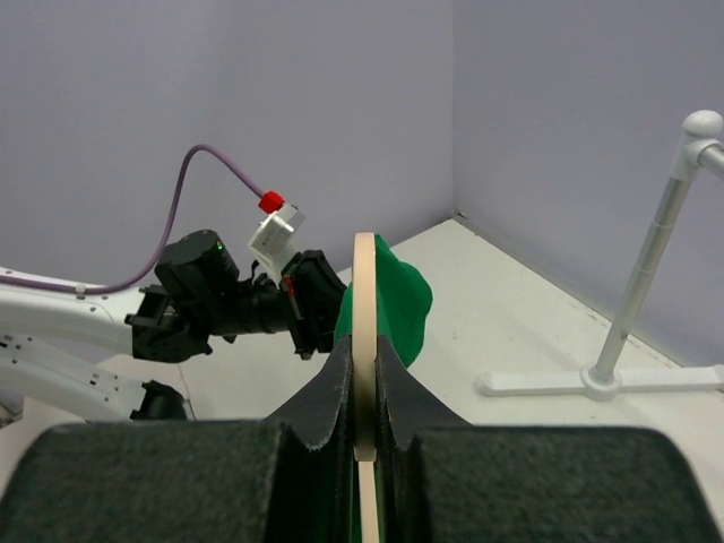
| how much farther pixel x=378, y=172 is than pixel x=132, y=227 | 21 centimeters. |
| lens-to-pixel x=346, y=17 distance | 77 centimeters. |
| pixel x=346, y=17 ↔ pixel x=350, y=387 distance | 82 centimeters. |
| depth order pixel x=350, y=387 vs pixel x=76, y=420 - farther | Pixel x=76, y=420. |
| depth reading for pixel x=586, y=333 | 78 centimeters. |
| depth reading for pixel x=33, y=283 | 46 centimeters. |
